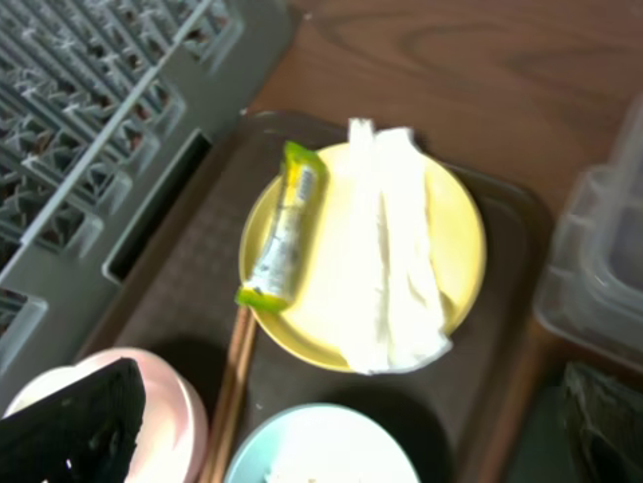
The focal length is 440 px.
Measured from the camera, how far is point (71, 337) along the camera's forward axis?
1.155 feet

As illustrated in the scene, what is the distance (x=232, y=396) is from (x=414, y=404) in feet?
0.437

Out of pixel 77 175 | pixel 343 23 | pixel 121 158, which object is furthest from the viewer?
pixel 343 23

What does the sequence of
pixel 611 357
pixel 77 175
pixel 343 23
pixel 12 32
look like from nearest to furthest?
1. pixel 611 357
2. pixel 77 175
3. pixel 343 23
4. pixel 12 32

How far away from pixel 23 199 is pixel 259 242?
0.823ft

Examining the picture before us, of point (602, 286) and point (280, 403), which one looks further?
point (280, 403)

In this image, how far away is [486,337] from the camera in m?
0.303

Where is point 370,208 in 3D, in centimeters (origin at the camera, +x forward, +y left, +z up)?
(35.1, -4.0, 2.7)

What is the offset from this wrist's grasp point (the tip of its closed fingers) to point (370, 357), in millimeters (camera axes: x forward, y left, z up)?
(205, -29, -46)

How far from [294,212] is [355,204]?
0.054 m

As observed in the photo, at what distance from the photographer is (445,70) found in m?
0.404

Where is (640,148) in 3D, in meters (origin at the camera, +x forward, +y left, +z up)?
(0.229, -0.177, 0.052)

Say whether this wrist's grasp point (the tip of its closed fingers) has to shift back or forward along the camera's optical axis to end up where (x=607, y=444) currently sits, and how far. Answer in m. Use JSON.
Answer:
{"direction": "back", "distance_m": 0.018}

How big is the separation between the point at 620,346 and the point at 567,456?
0.081 m

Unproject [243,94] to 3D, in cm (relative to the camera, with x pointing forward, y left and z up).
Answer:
(42.8, 7.6, 14.3)

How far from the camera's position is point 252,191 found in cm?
39.1

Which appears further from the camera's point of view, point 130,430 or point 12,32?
point 12,32

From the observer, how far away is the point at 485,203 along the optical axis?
1.120 feet

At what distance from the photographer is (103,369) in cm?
8.7

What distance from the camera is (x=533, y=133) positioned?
35.9 centimetres

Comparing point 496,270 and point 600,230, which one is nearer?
point 600,230

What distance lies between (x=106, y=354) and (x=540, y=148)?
14.61 inches

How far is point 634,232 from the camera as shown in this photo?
0.984ft

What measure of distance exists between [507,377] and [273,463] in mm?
168

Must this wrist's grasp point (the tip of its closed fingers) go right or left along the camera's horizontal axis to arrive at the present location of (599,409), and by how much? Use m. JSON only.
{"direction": "right", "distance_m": 0.047}

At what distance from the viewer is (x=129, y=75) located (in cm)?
46.4

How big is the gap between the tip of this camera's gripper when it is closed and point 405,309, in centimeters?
22.7
